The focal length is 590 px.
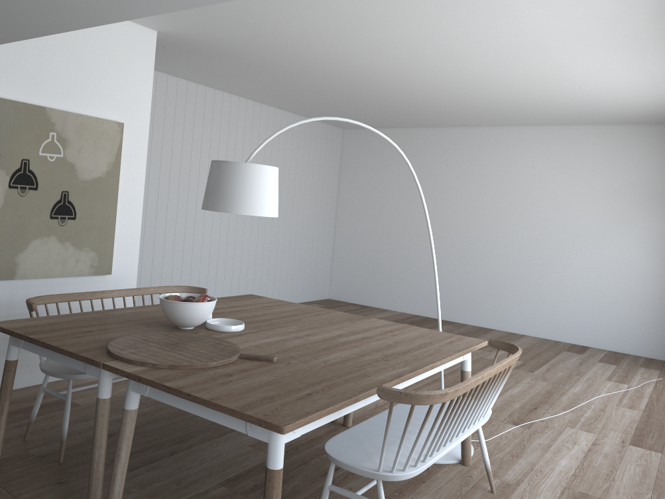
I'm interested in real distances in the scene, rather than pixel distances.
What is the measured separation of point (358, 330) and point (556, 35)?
259cm

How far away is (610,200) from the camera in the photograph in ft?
24.9

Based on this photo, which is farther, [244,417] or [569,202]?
[569,202]

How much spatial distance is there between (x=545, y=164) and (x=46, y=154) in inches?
249

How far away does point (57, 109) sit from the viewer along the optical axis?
4059mm

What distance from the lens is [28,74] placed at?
154 inches

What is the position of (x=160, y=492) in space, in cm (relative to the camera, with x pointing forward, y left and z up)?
(291, 84, -119)

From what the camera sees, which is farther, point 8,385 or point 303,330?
point 303,330

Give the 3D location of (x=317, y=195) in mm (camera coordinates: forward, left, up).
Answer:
(9238, 245, 856)

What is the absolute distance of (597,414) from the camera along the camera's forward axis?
4.91m

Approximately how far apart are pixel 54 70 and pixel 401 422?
3.37m

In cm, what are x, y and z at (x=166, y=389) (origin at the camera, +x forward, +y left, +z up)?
(218, 62, -52)

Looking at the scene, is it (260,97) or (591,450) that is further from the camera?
(260,97)

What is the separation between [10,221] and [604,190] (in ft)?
22.3

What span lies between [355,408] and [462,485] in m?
1.30

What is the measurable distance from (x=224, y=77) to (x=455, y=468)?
471 cm

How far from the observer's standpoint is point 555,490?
3.42 meters

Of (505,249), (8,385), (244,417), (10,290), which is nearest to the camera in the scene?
(244,417)

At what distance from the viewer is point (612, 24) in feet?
13.0

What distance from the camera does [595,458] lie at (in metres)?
3.95

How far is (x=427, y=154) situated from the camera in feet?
29.2

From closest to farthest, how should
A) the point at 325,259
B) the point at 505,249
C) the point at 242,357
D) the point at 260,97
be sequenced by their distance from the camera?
the point at 242,357 < the point at 260,97 < the point at 505,249 < the point at 325,259

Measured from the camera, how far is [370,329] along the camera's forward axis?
362cm
